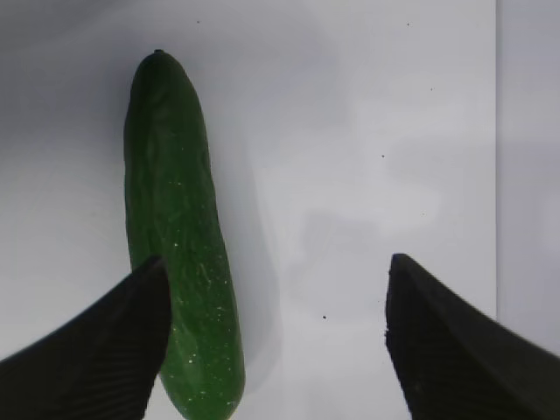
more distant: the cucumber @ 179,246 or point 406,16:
Point 406,16.
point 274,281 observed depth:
0.232 metres.
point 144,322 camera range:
0.099 metres.
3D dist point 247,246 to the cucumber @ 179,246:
0.063 metres.
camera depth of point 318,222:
0.239 metres.
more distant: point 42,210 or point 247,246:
Point 247,246.
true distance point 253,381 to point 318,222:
0.091 metres.
